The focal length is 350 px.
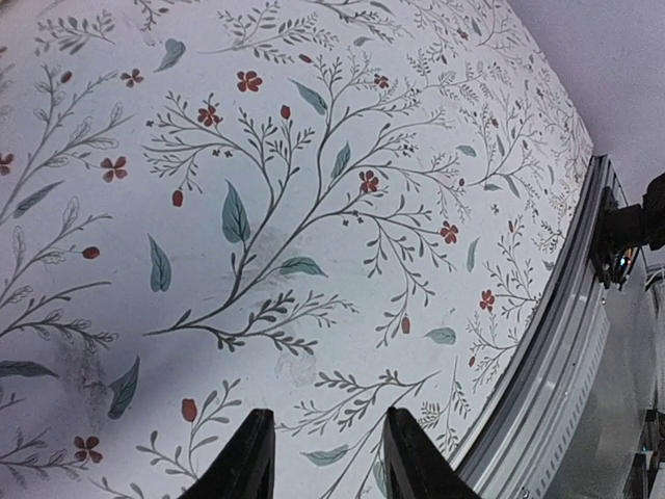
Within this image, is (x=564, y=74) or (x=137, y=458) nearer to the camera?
(x=137, y=458)

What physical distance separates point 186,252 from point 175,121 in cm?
7.0

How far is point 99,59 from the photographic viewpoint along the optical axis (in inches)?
5.85

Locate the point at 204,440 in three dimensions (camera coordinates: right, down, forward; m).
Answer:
(-0.059, 0.092, 0.142)

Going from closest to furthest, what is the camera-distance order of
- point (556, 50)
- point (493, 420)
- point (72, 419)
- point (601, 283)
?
1. point (72, 419)
2. point (493, 420)
3. point (601, 283)
4. point (556, 50)

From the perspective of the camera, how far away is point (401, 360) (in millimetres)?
203

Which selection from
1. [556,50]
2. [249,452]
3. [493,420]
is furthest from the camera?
[556,50]

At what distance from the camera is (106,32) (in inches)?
5.99

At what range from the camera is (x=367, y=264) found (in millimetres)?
205

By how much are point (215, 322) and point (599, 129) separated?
0.71 metres

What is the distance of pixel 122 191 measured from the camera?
0.483ft

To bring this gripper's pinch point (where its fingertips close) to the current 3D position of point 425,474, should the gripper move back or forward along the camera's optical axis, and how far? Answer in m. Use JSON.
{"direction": "back", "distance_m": 0.033}

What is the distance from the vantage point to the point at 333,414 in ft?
0.58

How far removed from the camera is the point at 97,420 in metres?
0.12

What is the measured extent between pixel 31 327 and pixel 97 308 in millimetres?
34

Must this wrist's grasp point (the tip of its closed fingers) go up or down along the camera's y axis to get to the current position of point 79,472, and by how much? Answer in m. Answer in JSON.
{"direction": "down", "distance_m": 0.052}

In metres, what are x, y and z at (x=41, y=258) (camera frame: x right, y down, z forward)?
(-0.130, 0.006, 0.123)

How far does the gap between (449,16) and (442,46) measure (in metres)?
0.07

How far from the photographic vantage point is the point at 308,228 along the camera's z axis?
0.625 feet

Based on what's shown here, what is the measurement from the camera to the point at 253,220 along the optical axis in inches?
6.95

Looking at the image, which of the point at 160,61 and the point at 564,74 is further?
the point at 564,74

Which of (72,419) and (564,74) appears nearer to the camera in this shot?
(72,419)

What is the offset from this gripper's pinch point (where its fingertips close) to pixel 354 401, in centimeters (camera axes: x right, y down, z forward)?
(1.4, 3.5, 9.0)

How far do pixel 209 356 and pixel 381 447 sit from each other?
0.12 meters

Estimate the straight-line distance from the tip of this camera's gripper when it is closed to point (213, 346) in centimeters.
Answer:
8.2

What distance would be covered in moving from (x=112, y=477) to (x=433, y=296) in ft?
0.70

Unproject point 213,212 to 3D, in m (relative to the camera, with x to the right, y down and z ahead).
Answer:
(-0.057, -0.016, 0.168)
